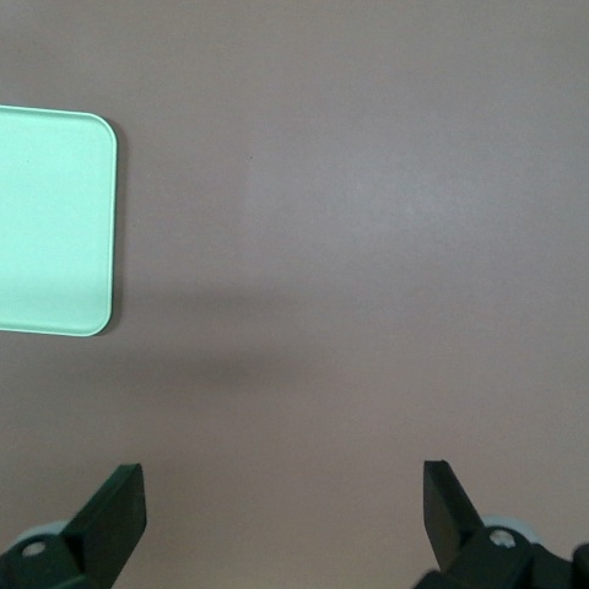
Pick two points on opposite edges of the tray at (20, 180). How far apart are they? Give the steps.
Physical size ≈ 26.5 cm
Edge pixels: (11, 329), (19, 109)
Size in the image = sqrt((19 - 11)^2 + (329 - 109)^2) = 220 px
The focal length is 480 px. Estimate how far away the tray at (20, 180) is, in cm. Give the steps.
Depth = focal length * physical size / size in the image = 480 * 26.5 / 220 = 57.8 cm
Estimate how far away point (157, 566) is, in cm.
63.0
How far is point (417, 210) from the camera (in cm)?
57.6
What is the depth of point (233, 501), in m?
0.620
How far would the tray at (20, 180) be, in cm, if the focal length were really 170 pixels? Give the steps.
Depth = focal length * physical size / size in the image = 170 * 26.5 / 220 = 20.5 cm
